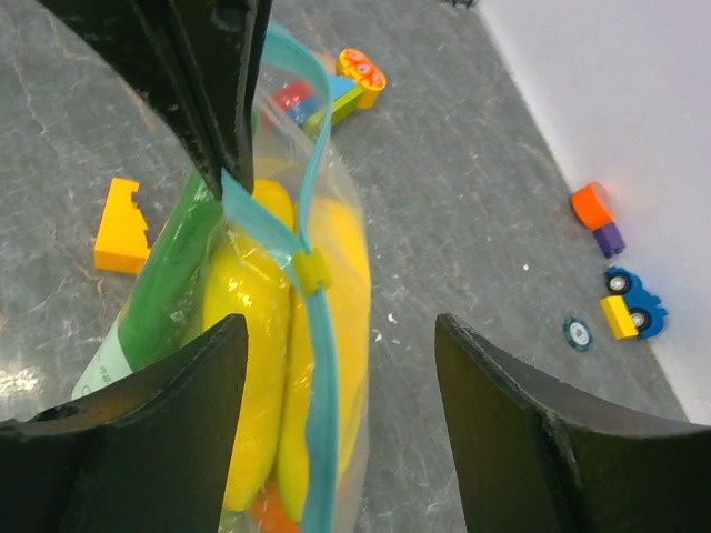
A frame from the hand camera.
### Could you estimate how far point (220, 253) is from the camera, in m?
0.184m.

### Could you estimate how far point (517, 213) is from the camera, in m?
0.597m.

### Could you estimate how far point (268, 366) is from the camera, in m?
0.176m.

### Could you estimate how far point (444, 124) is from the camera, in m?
0.616m.

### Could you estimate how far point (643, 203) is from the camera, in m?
0.619m.

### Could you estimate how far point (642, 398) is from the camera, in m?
0.541m.

